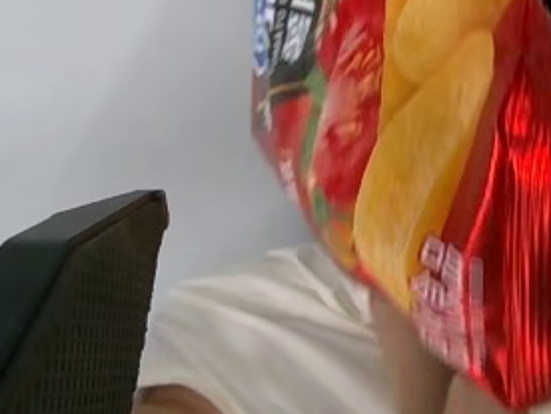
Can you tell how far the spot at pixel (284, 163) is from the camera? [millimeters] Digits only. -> 222
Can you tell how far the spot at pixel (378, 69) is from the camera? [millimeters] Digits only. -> 156
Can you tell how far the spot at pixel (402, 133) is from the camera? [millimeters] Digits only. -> 138
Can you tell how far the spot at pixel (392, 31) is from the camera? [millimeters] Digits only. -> 147
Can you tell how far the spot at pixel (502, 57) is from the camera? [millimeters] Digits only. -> 104
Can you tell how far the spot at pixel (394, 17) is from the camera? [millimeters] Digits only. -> 146
